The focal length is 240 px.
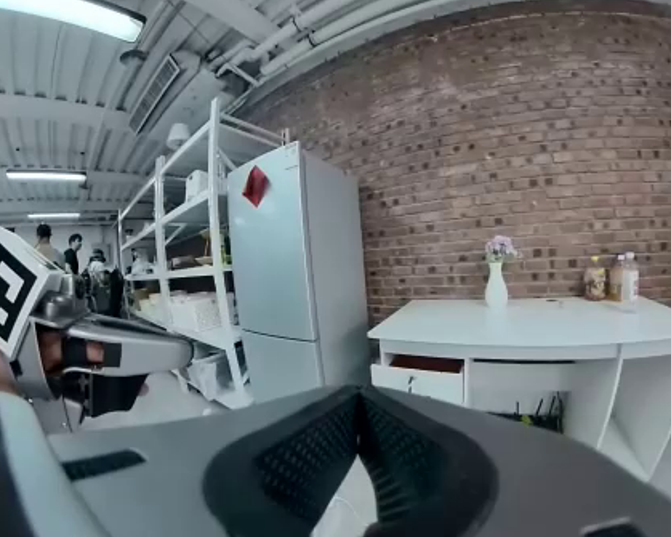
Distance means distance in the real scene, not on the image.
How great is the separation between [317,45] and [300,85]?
394 millimetres

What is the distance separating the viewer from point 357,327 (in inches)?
52.53

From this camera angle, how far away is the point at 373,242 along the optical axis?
4.778ft

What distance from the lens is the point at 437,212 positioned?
4.000 feet

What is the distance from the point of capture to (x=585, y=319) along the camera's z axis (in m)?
0.58

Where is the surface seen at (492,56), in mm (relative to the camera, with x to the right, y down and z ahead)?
(841, -1198, 923)

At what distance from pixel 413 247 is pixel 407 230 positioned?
4.26 inches

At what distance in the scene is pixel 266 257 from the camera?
1097mm

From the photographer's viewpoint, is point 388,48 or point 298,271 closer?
point 298,271

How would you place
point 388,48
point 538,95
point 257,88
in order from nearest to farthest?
point 538,95 < point 388,48 < point 257,88

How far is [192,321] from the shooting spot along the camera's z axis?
151.0 centimetres

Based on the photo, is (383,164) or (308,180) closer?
(308,180)

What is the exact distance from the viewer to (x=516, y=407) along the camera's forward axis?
93.8cm

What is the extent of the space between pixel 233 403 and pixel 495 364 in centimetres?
153.0

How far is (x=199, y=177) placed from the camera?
1.58 meters

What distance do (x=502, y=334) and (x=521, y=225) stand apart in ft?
2.20

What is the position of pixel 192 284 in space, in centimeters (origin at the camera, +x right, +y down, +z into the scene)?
(-169.2, 18.8, 270.8)

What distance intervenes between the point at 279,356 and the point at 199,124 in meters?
2.51

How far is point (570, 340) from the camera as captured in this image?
19.08 inches

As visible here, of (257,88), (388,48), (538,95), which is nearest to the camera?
(538,95)

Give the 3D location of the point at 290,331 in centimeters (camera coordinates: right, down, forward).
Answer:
(-20.1, 27.6, 106.0)

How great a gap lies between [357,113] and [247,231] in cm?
105.3

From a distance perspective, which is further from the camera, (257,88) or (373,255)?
(257,88)
